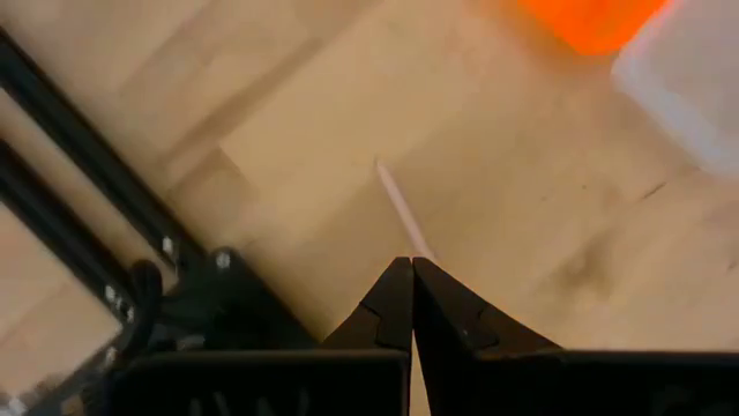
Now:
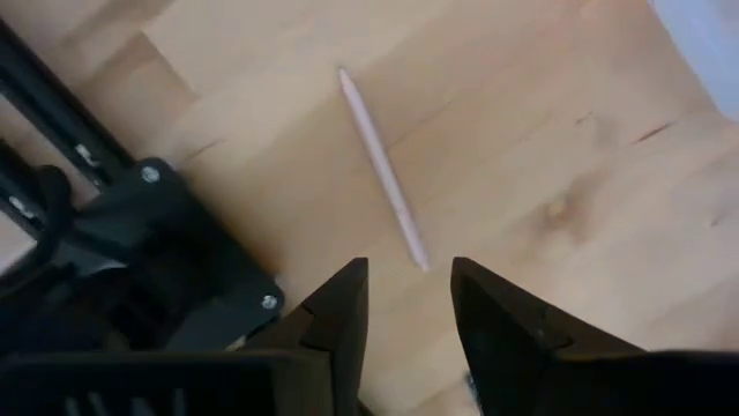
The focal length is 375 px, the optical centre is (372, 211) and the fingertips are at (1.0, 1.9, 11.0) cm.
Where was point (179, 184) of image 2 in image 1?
[245, 267]
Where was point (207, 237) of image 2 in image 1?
[269, 313]
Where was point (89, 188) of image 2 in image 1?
[172, 277]
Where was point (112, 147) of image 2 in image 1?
[191, 241]
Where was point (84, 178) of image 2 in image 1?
[168, 269]
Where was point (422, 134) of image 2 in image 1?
[448, 209]
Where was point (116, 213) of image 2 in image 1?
[195, 296]
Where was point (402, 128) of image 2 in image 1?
[431, 206]
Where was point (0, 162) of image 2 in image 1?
[97, 256]
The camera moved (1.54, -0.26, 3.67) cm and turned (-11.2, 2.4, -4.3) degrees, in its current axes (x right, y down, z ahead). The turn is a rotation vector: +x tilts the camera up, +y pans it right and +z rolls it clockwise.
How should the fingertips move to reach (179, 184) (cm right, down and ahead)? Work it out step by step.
Match in image 1: (245, 267)
Lens distortion: small
Corrected for the turn = (245, 267) rotated by (11.2, -2.4, 4.3) degrees = (227, 183)
Disparity in x = 227 - 179 = 48 px
Pixels from centre = 227 - 372 = -145 px
Depth = (focal length * move right - pixels from centre * move ahead) / disparity = (375 * 1.54 - (-145) * 3.67) / 48 = (577.5 - (-532.15)) / 48 = 1109.65 / 48 = 23.1 cm
Right of the camera = (x - centre x) * depth / focal length = (179 - 372) * 23.1 / 375 = -11.9 cm
Down from the camera = (y - centre y) * depth / focal length = (184 - 211) * 23.1 / 375 = -1.7 cm
From the fingertips = (right, down, depth) - fingertips = (-11.9, -1.7, 23.1) - (1.0, 1.9, 11.0) = (-12.9, -3.6, 12.1) cm
Between the fingers? no
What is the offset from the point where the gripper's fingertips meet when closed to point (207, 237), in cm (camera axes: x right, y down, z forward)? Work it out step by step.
Match in image 1: (269, 313)
Lens distortion: small
Corrected for the turn = (269, 313) rotated by (11.2, -2.4, 4.3) degrees = (251, 230)
Disparity in x = 251 - 207 = 44 px
Pixels from centre = 251 - 372 = -121 px
Depth = (focal length * move right - pixels from centre * move ahead) / disparity = (375 * 1.54 - (-121) * 3.67) / 44 = (577.5 - (-444.07)) / 44 = 1021.57 / 44 = 23.2 cm
Right of the camera = (x - centre x) * depth / focal length = (207 - 372) * 23.2 / 375 = -10.2 cm
Down from the camera = (y - centre y) * depth / focal length = (237 - 211) * 23.2 / 375 = 1.6 cm
From the fingertips = (right, down, depth) - fingertips = (-10.2, 1.6, 23.2) - (1.0, 1.9, 11.0) = (-11.2, -0.3, 12.2) cm
Between the fingers? no
